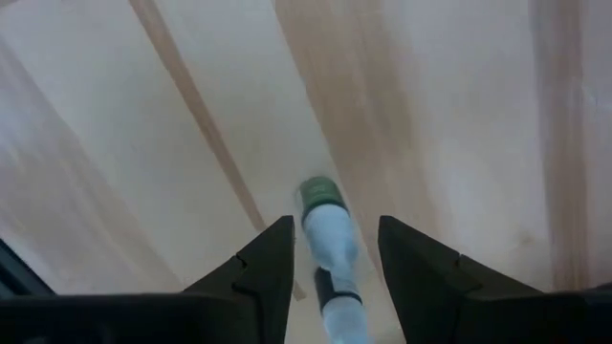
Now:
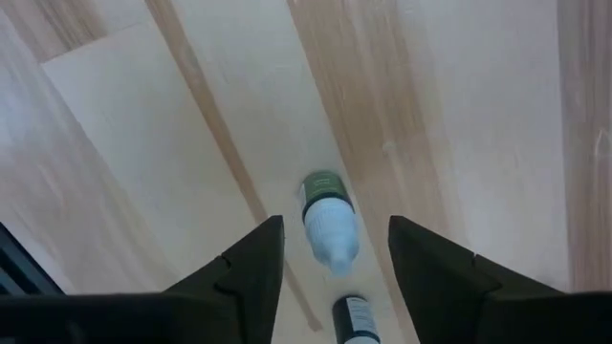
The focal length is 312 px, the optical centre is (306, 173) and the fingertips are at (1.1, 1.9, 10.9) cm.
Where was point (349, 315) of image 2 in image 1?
[332, 287]
